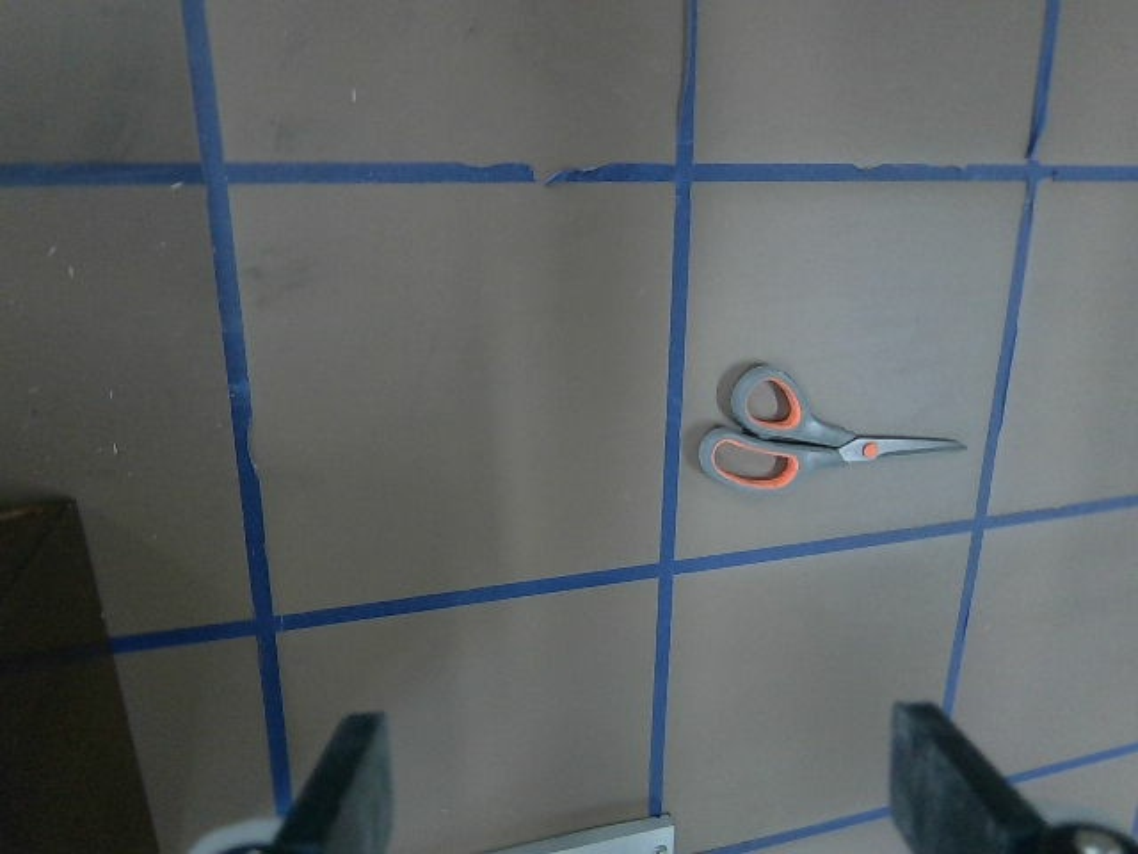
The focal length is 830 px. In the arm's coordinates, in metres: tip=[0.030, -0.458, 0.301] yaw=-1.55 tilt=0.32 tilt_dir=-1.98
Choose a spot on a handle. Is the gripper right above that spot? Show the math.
Handle: at (795, 426)
Where the gripper would land: (431, 414)
Error right in the image ≈ 0.220 m
Error up in the image ≈ -0.026 m
Image right, in the arm's axes = (cos(yaw), sin(yaw)) = (cos(-1.55), sin(-1.55)) = (0.021, -1.000)
Image up, in the arm's axes = (-sin(yaw), cos(yaw)) = (1.000, 0.021)
Move = error right × image right + error up × image up = 0.220 × (0.021, -1.000) + (-0.026) × (1.000, 0.021) = (-0.021, -0.221) m
Goal = tip + move = (0.030, -0.458) + (-0.021, -0.221) = (0.009, -0.679) m
Length of the move = √((-0.021)² + (-0.221)²) = 0.222 m
Lined up (within 0.02 m)? 0.222 ≥ 0.02, so no
